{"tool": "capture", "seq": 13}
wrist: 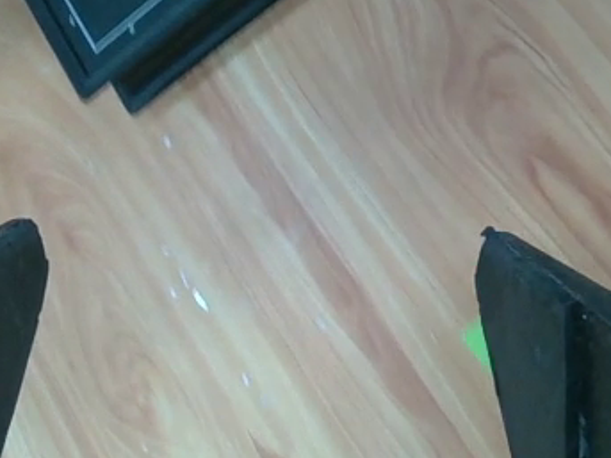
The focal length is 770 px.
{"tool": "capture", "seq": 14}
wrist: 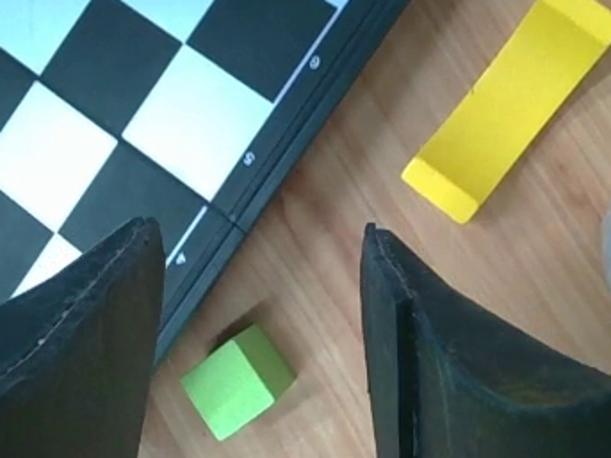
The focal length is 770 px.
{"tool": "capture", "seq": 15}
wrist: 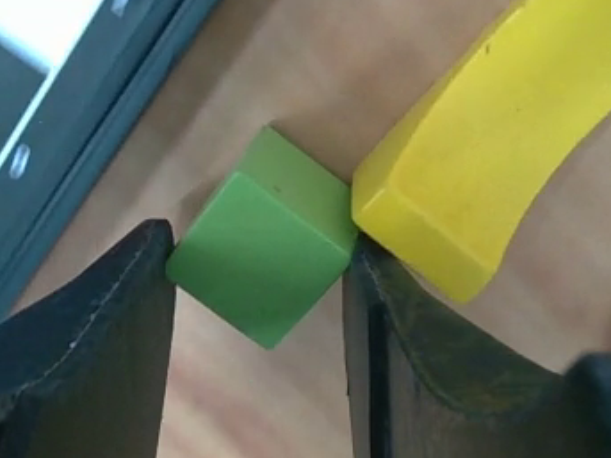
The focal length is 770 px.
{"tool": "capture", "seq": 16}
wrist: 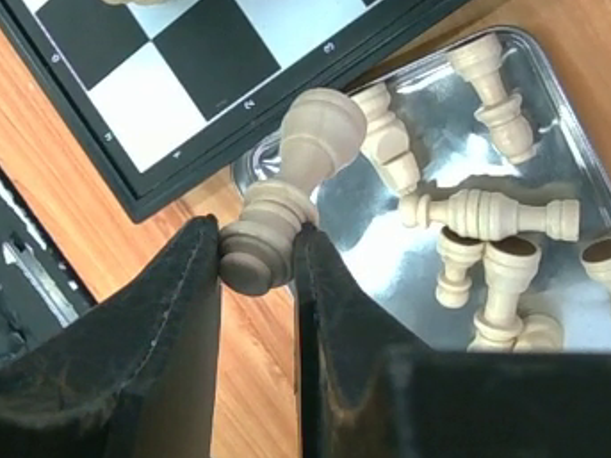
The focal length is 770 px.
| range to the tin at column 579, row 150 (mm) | 247 |
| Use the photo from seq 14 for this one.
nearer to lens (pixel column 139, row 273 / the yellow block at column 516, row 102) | pixel column 139, row 273 |
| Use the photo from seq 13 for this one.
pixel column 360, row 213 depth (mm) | 312 |
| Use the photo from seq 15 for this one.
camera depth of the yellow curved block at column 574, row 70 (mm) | 119 |
